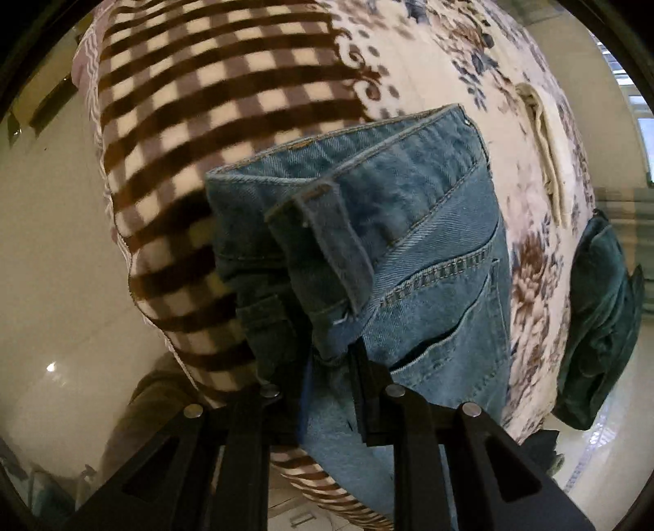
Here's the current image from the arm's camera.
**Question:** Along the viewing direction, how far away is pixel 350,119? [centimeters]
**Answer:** It's 14.4 centimeters away.

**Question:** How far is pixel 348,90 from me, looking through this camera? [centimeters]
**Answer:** 14.0 centimeters or so.

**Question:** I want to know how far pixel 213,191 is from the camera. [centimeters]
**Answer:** Maybe 11.4 centimeters.

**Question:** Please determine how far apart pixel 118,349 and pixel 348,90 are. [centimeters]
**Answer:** Looks like 68.6 centimeters.

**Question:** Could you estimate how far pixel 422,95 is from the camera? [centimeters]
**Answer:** Its depth is about 16.6 centimeters.

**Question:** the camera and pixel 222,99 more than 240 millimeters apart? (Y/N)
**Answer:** N.

